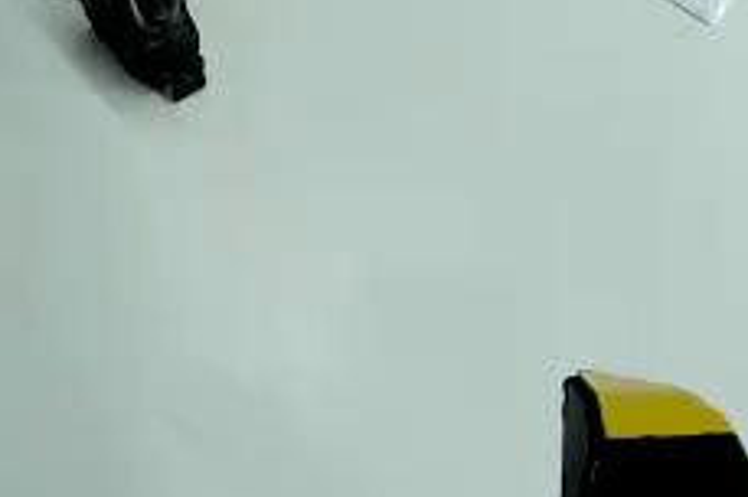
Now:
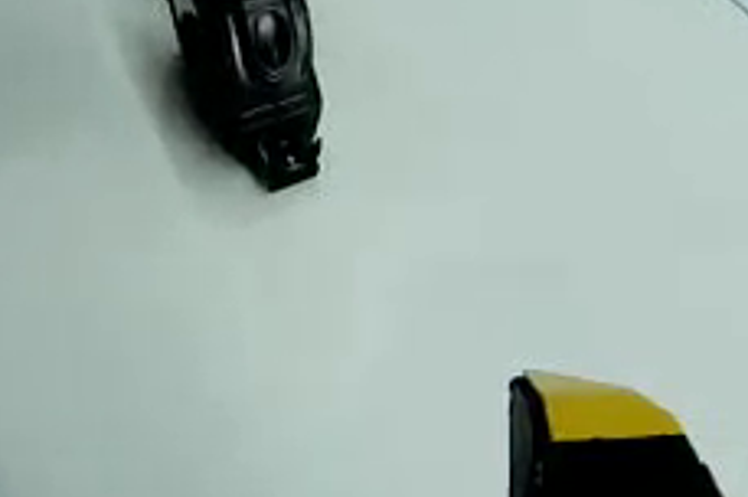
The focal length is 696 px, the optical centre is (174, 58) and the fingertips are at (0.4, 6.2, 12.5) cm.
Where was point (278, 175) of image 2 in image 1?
[178, 89]
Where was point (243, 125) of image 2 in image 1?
[147, 58]
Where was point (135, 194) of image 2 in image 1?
[81, 126]
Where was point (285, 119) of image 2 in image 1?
[175, 47]
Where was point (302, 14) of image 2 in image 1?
out of view
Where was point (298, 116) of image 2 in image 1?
[184, 43]
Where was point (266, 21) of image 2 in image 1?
out of view
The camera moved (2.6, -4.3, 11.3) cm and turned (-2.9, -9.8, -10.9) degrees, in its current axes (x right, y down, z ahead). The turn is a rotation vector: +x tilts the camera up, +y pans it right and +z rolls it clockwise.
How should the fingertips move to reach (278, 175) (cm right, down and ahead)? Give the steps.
Match in image 1: (178, 89)
Lens distortion: small
Without the rotation = (178, 89) rotated by (2.9, 9.8, 10.9) degrees = (295, 66)
Disparity in y = 66 - 175 = -109 px
Pixels from centre = 66 - 58 = 8 px
Depth = (focal length * move down - pixels from centre * move ahead) / disparity = (696 * (-4.3) - 8 * 11.3) / (-109) = (-2992.8 - 90.4) / (-109) = -3083.2 / (-109) = 28.3 cm
Right of the camera = (x - centre x) * depth / focal length = (278 - 174) * 28.3 / 696 = 4.2 cm
Down from the camera = (y - centre y) * depth / focal length = (175 - 58) * 28.3 / 696 = 4.8 cm
From the fingertips = (right, down, depth) - fingertips = (4.2, 4.8, 28.3) - (0.4, 6.2, 12.5) = (3.8, -1.4, 15.8) cm
Between the fingers? no
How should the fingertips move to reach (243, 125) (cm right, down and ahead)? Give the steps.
Match in image 1: (147, 58)
Lens distortion: small
Without the rotation = (147, 58) rotated by (2.9, 9.8, 10.9) degrees = (270, 29)
Disparity in y = 29 - 125 = -96 px
Pixels from centre = 29 - 58 = -29 px
Depth = (focal length * move down - pixels from centre * move ahead) / disparity = (696 * (-4.3) - (-29) * 11.3) / (-96) = (-2992.8 - (-327.7)) / (-96) = -2665.1 / (-96) = 27.8 cm
Right of the camera = (x - centre x) * depth / focal length = (243 - 174) * 27.8 / 696 = 2.8 cm
Down from the camera = (y - centre y) * depth / focal length = (125 - 58) * 27.8 / 696 = 2.7 cm
From the fingertips = (right, down, depth) - fingertips = (2.8, 2.7, 27.8) - (0.4, 6.2, 12.5) = (2.4, -3.5, 15.3) cm
Between the fingers? no
